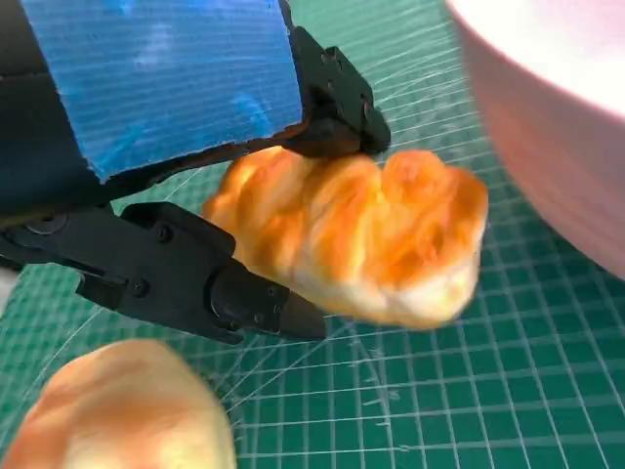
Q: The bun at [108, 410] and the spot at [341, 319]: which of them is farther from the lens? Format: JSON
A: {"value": "spot at [341, 319]"}
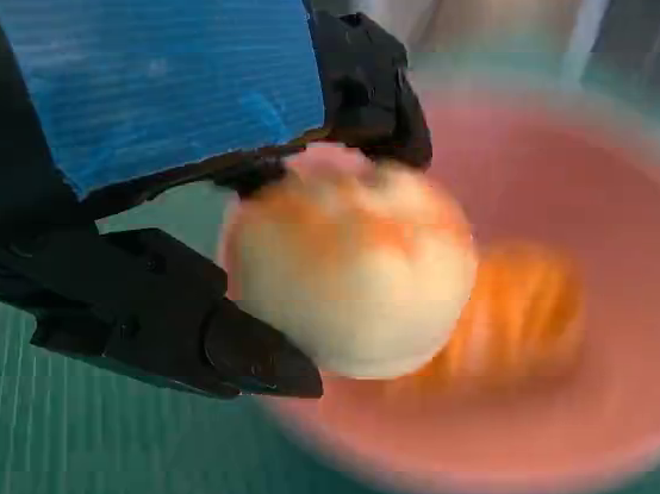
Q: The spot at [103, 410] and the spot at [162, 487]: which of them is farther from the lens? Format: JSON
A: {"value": "spot at [103, 410]"}
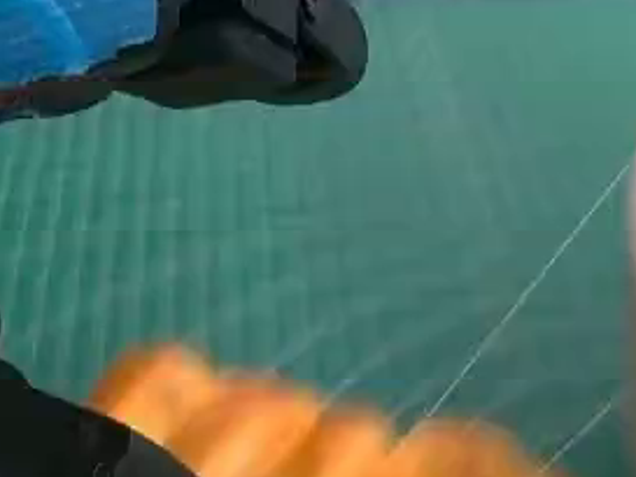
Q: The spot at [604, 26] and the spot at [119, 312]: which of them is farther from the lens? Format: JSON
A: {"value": "spot at [604, 26]"}
